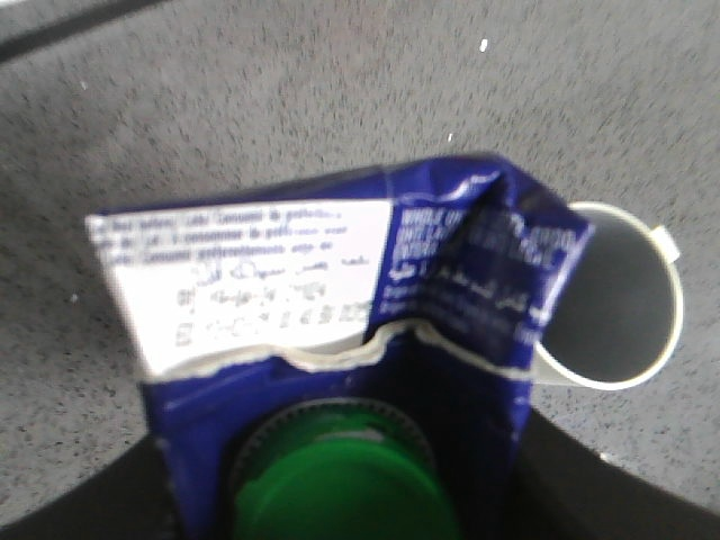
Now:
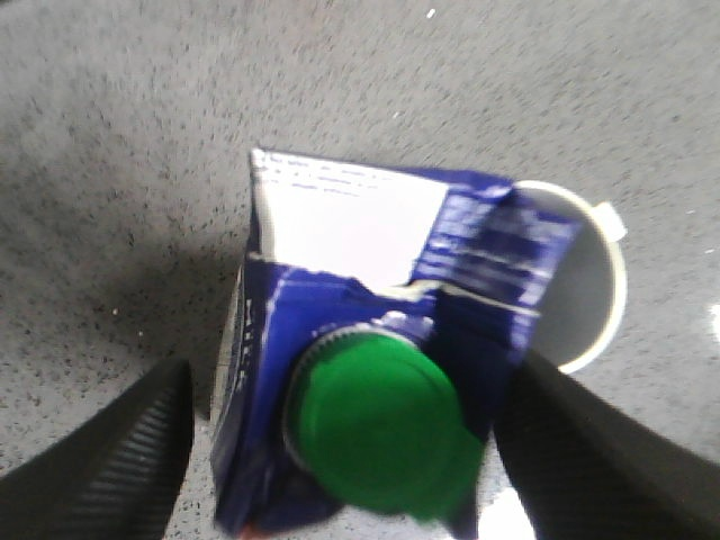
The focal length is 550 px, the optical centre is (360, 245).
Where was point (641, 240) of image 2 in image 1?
[687, 264]
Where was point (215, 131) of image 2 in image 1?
[283, 146]
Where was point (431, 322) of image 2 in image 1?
moved
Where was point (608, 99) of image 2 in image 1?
[653, 128]
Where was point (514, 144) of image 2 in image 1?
[563, 168]
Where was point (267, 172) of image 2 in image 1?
moved
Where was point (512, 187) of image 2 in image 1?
moved
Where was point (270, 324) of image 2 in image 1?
moved
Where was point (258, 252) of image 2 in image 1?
moved
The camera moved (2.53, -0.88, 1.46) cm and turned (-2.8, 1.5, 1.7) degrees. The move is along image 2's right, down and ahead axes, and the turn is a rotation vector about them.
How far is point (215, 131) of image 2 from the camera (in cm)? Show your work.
In image 1: (283, 146)
Lens distortion: small
Corrected for the turn = (283, 146) rotated by (2.8, -1.5, -1.7) degrees = (264, 120)
Disparity in x = 264 - 215 = 49 px
Pixels from centre = 264 - 360 = -96 px
Depth = (focal length × move right - pixels from centre × move ahead) / disparity = (550 × 2.53 - (-96) × 1.46) / 49 = (1391.5 - (-140.16)) / 49 = 1531.66 / 49 = 31.3 cm
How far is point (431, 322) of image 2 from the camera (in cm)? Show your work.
In image 1: it moved, so can't triangulate
Depth by eye ≈ 12.3 cm
